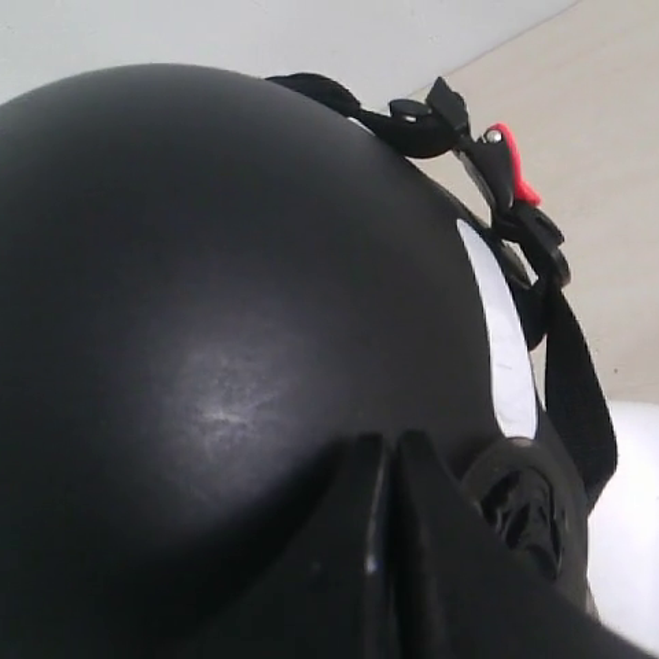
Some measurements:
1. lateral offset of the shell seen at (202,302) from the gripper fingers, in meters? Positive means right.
-0.030
